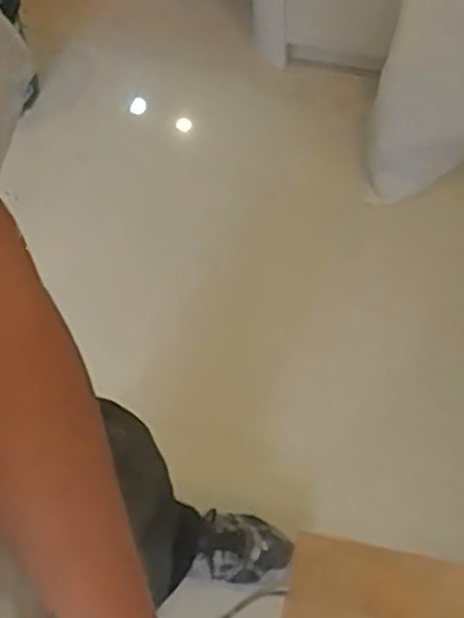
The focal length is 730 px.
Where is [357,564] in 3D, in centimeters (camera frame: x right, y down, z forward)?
(9.3, 18.5, 55.5)

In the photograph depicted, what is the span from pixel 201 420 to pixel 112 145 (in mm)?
957

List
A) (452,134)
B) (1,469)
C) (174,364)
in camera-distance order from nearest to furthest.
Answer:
(1,469), (452,134), (174,364)

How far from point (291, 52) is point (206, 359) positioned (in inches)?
31.88

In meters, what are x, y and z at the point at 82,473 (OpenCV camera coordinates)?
(-0.075, 0.082, 0.397)

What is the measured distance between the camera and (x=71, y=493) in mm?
395

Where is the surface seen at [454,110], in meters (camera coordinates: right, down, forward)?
(0.456, -0.407, 1.425)

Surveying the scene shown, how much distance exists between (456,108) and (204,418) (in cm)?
90.0

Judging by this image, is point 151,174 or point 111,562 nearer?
point 111,562

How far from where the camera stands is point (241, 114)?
6.712ft

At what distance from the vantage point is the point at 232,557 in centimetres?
124.0

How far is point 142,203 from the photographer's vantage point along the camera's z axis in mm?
2096

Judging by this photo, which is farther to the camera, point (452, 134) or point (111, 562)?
point (452, 134)

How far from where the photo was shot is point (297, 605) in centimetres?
55.5

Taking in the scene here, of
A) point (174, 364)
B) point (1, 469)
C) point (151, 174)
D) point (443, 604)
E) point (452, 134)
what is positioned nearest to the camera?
point (1, 469)

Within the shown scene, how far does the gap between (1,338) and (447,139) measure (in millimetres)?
1269

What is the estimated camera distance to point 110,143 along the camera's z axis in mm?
2257

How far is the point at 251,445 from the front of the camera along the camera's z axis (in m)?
1.700

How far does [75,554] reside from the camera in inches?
15.82

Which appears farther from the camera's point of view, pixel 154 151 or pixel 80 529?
pixel 154 151

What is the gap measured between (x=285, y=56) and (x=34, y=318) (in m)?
1.647

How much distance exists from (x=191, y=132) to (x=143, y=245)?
1.418 feet

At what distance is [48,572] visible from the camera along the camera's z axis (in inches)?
16.09
